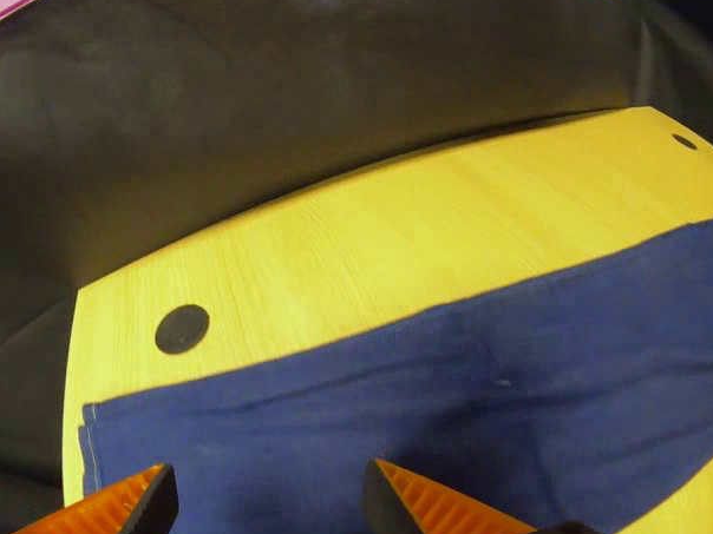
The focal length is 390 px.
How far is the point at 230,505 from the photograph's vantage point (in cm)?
16.8

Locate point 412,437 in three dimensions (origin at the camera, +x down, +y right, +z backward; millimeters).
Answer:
(108, 37, -196)

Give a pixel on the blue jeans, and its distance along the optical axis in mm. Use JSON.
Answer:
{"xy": [452, 410], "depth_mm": 206}

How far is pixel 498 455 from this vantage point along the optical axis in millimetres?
182

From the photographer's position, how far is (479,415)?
0.202 meters

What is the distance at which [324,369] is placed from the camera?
0.230 meters

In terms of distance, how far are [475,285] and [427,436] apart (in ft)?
0.417

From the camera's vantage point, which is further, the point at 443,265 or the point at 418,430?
the point at 443,265

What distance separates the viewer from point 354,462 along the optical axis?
0.613ft

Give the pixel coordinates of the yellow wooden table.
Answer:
(404, 233)

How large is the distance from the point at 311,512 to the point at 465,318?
0.169 m

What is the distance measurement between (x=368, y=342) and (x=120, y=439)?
0.191m

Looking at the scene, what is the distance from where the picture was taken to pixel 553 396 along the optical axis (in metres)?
0.203

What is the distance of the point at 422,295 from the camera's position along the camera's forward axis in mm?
269

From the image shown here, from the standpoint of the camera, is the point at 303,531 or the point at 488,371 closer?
the point at 303,531

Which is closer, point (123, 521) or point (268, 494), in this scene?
point (123, 521)

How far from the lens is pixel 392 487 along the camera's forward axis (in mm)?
110

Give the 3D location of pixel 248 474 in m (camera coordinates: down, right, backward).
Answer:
(0.137, -0.058, -0.183)

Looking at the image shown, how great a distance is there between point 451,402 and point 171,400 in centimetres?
18.5
